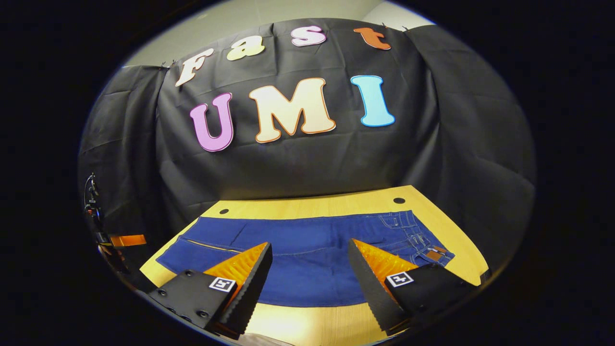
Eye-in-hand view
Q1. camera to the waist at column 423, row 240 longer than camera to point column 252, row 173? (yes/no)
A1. No

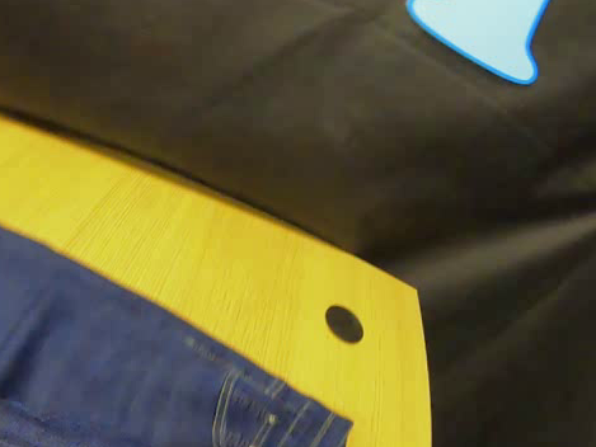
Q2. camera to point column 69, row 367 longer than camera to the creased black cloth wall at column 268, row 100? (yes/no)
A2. No

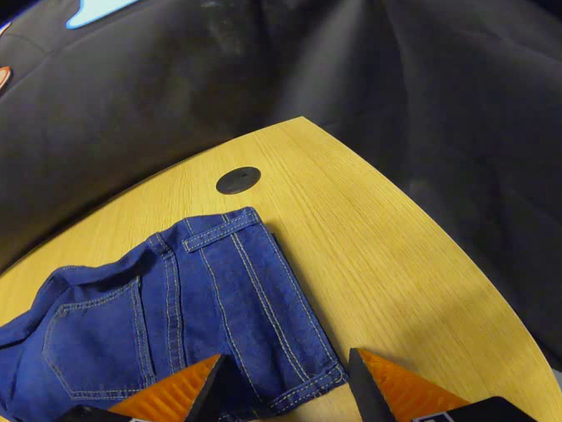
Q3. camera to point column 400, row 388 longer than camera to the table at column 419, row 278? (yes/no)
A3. No

